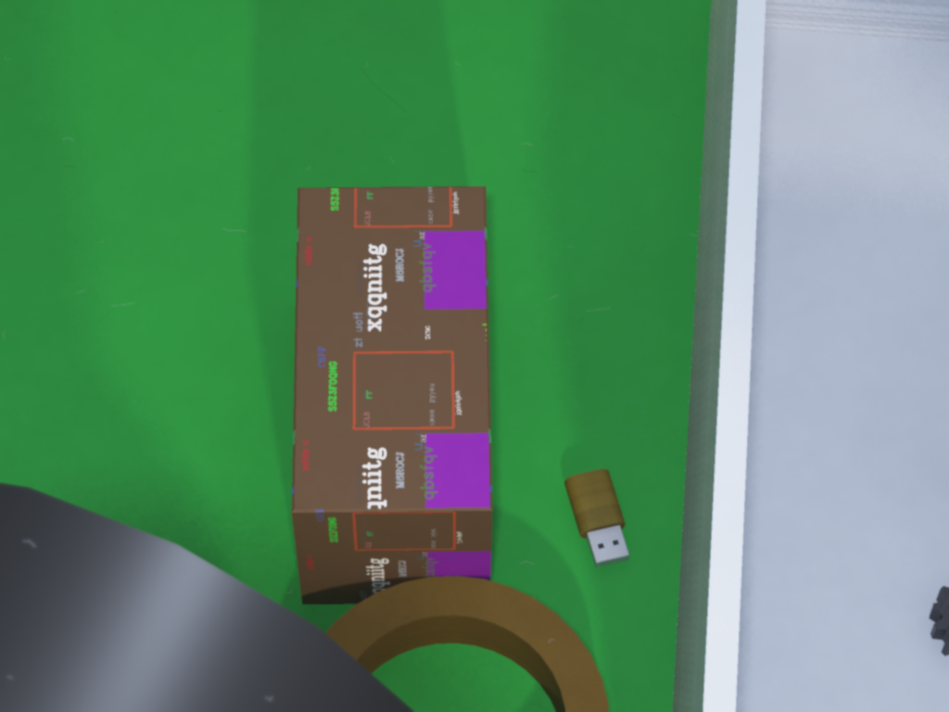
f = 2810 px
[request] Estimate how far from the lens the box seen at (390, 389) is.
1. 919 mm
2. 558 mm
[reply] 1.
[request] How much distance separates the camera from the USB stick seen at (598, 515)?
1. 971 mm
2. 691 mm
[reply] 1.
[request] farther from camera: pixel (802, 73) than pixel (365, 402)?
1. No
2. Yes
[reply] 2.
[request] How far does the camera sit from pixel (612, 620)?
1. 2323 mm
2. 1495 mm
3. 962 mm
[reply] 3.
